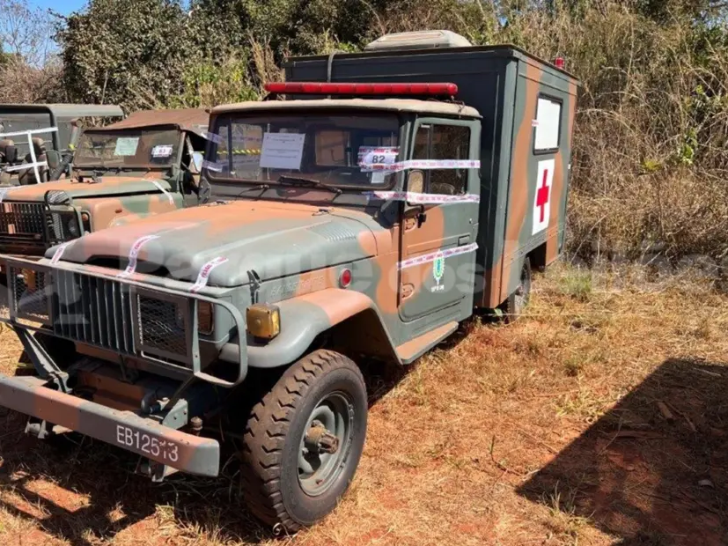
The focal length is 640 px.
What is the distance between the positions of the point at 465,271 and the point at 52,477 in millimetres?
2928

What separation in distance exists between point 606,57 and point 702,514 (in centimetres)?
844

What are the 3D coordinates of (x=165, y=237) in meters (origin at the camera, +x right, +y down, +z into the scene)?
(-0.96, -0.17, 3.07)

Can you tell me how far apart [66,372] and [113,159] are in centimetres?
419

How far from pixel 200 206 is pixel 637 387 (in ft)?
11.0

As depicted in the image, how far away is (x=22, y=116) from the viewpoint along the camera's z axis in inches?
342

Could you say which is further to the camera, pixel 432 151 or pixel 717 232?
pixel 717 232

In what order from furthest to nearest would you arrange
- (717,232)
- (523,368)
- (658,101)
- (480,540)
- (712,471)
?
(658,101) → (717,232) → (523,368) → (712,471) → (480,540)

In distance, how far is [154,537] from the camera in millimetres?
2971

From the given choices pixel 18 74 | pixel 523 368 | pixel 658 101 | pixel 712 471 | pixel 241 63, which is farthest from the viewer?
pixel 18 74

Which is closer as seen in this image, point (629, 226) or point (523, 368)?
point (523, 368)

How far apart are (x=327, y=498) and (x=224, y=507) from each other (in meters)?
0.54

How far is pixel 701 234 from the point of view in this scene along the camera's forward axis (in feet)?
25.7

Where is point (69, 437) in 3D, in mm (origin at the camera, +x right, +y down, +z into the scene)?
(-1717, 959, 3714)

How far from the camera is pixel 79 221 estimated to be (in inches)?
221

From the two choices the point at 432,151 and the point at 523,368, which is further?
the point at 523,368

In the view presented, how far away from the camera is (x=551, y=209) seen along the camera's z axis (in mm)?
6391

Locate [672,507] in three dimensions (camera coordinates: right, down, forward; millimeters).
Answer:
(1574, 1199, 3320)

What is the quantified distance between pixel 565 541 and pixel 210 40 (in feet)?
47.0

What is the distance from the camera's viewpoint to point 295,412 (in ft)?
9.13

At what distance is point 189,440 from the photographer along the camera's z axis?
248 centimetres

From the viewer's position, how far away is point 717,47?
9.18m

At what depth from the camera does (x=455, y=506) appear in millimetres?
3281
